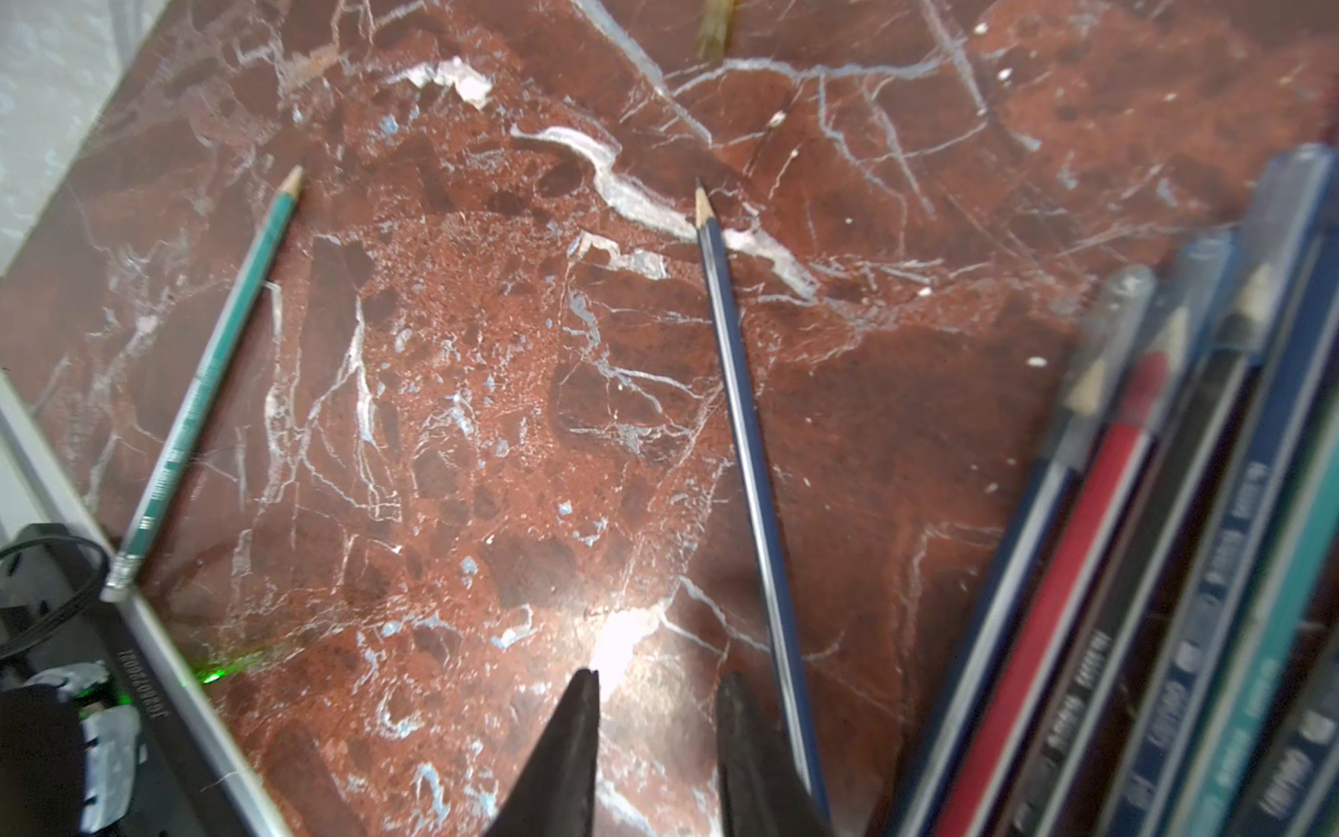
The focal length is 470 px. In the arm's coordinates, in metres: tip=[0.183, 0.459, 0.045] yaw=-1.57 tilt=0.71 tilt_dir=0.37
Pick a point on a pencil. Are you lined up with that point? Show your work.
Pencil: pixel (192, 413)
Where the gripper would land if lowered vertically: (695, 647)
Error right in the image ≈ -0.208 m
Error up in the image ≈ 0.070 m
Image right, in the arm's axes = (cos(yaw), sin(yaw)) = (cos(-1.57), sin(-1.57)) = (0.001, -1.000)
Image up, in the arm's axes = (-sin(yaw), cos(yaw)) = (1.000, 0.001)
Move = error right × image right + error up × image up = -0.208 × (0.001, -1.000) + 0.070 × (1.000, 0.001) = (0.070, 0.208) m
New position = tip + move = (0.183, 0.459) + (0.070, 0.208) = (0.253, 0.667) m
Length of the move = √(0.070² + 0.208²) = 0.219 m
Lined up (within 0.02 m)? 0.219 ≥ 0.02, so no
